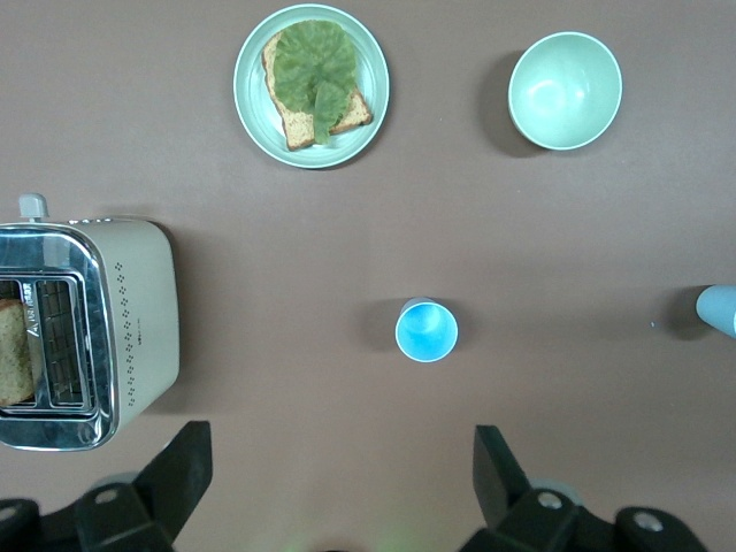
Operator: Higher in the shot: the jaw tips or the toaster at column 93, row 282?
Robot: The toaster at column 93, row 282.
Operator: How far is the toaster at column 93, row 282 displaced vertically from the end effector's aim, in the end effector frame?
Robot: 35 millimetres up.
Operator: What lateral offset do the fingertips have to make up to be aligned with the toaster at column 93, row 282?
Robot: 276 millimetres left.
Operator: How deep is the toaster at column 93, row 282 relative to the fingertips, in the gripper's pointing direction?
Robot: Around 294 millimetres.
